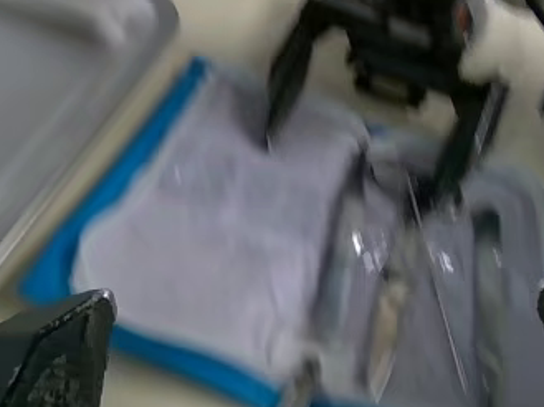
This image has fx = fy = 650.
how far away is point column 318, row 346 from point column 106, row 134
Measure in mm. Return JSON.
=> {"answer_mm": 122}
Estimate how far from the lens point column 405, row 209 is. Measure in mm. Return JSON.
=> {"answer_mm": 265}
What's the depth of point column 4, row 167 in this frame, in mm? Return JSON.
=> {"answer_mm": 234}
What depth would a depth sensor at the camera report for point column 528, row 283, in mm? Return JSON.
=> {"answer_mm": 254}
Distance, point column 472, row 202 to point column 339, row 306, in mm? Return JSON.
=> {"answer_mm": 95}
